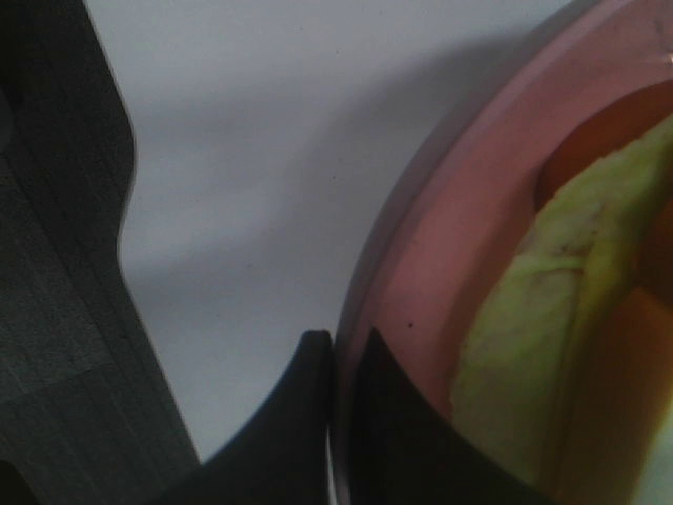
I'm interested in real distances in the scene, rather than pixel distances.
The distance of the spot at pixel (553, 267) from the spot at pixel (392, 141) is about 13 cm.
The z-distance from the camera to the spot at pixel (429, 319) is 12 cm.
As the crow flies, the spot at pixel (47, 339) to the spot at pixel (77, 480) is 34 cm.
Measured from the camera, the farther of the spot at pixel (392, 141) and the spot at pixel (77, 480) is the spot at pixel (77, 480).
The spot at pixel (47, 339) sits 101 cm from the camera.
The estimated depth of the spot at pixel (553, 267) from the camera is 12 cm.
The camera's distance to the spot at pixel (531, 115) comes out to 11 cm.
